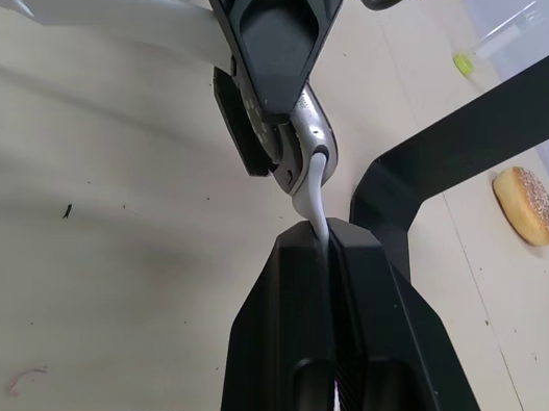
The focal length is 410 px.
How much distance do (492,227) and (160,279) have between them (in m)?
0.36

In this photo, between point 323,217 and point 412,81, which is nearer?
point 323,217

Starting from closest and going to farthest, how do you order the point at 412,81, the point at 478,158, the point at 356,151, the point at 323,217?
the point at 323,217 < the point at 478,158 < the point at 356,151 < the point at 412,81

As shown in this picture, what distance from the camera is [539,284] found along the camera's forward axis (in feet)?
1.38

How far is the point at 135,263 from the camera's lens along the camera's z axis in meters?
0.16

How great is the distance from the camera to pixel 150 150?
18.9cm

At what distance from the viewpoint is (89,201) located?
161 millimetres

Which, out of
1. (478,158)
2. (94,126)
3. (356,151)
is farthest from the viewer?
(356,151)

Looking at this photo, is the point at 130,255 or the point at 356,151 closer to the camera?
the point at 130,255

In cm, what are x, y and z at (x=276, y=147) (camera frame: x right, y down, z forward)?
(0.0, -1.4, 9.6)

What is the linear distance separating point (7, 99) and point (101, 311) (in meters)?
0.09

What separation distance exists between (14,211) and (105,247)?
3.3cm

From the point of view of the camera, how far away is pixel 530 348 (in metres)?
0.35

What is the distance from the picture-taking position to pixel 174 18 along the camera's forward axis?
83mm

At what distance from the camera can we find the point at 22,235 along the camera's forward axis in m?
0.14

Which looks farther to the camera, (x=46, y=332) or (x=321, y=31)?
(x=46, y=332)

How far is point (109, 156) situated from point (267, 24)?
0.12 metres

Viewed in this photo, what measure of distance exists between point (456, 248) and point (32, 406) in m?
0.31

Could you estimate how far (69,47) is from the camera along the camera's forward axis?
186mm

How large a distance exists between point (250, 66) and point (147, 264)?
0.11m

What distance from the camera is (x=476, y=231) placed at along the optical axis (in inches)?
15.00

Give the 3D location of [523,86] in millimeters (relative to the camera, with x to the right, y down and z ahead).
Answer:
(129, -61, 207)

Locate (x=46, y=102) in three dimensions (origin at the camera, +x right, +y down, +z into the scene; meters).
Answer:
(-0.094, -0.043, 0.167)
